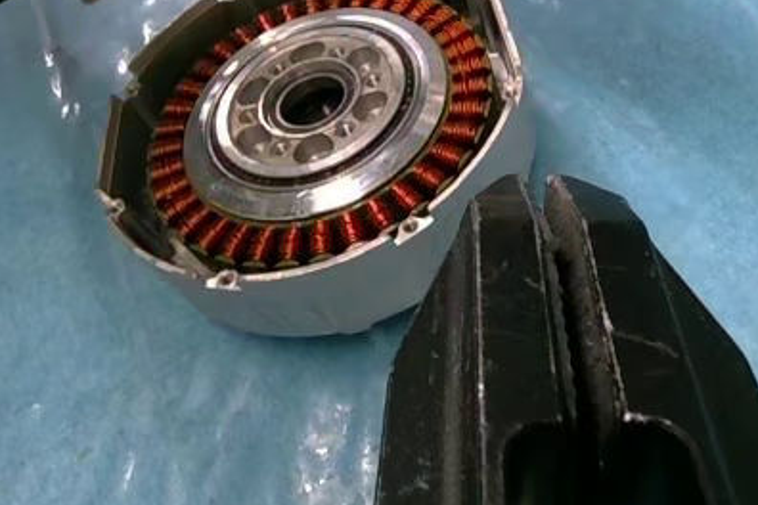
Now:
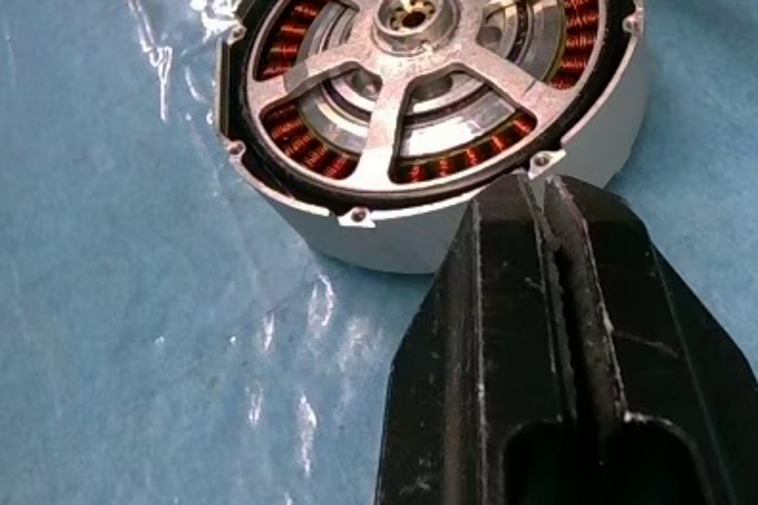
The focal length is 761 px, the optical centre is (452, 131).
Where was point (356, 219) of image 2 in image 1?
[224, 282]
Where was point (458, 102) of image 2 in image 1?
[338, 165]
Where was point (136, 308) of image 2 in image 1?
[16, 372]
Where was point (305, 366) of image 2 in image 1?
[181, 435]
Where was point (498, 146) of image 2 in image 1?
[374, 210]
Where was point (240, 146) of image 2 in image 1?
[119, 204]
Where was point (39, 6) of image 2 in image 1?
out of view
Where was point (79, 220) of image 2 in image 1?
out of view
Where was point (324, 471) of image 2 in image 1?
out of view
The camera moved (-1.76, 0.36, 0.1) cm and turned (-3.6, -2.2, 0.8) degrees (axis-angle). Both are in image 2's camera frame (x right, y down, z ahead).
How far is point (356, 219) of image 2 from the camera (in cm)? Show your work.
Match in image 1: (224, 282)
Lens distortion: small
Corrected for the turn = (224, 282) rotated by (3.6, 2.2, -0.8) degrees = (259, 234)
Parallax in x = 259 - 356 = -97 px
Pixels from centre = 259 - 452 = -193 px
Depth = (focal length * move right - pixels from centre * move ahead) / parallax = (761 * (-1.76) - (-193) * 0.1) / (-97) = (-1339.36 - (-19.3)) / (-97) = -1320.06 / (-97) = 13.6 cm
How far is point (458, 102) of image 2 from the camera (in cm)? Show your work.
Match in image 1: (338, 165)
Lens distortion: small
Corrected for the turn = (338, 165) rotated by (3.6, 2.2, -0.8) degrees = (368, 118)
Parallax in x = 368 - 458 = -90 px
Pixels from centre = 368 - 452 = -84 px
Depth = (focal length * move right - pixels from centre * move ahead) / parallax = (761 * (-1.76) - (-84) * 0.1) / (-90) = (-1339.36 - (-8.4)) / (-90) = -1330.96 / (-90) = 14.8 cm
